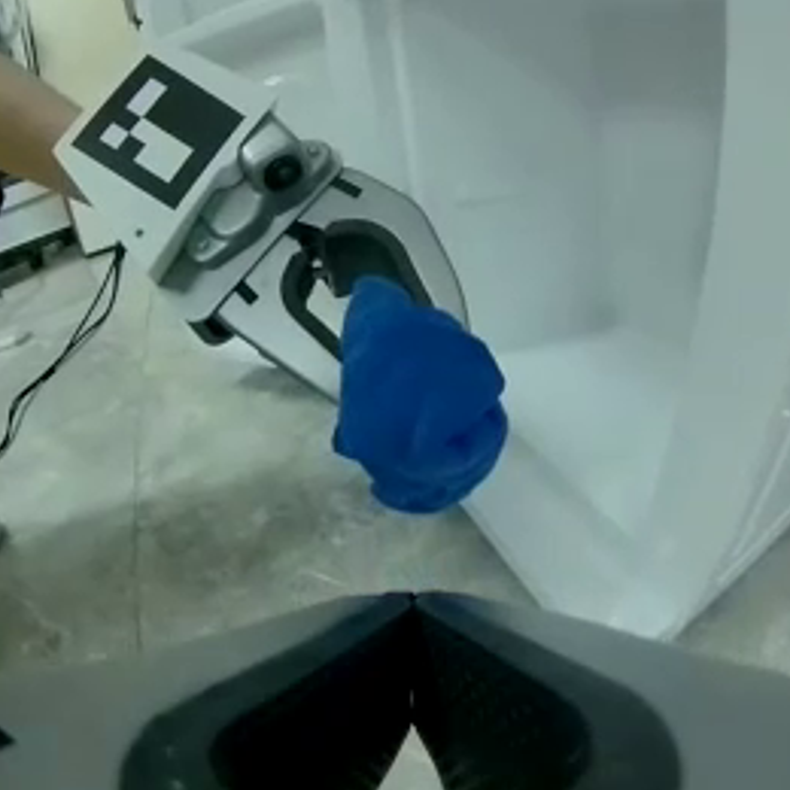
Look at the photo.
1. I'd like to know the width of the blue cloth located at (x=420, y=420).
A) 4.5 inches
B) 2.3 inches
B)
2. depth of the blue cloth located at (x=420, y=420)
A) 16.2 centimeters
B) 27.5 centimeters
A)
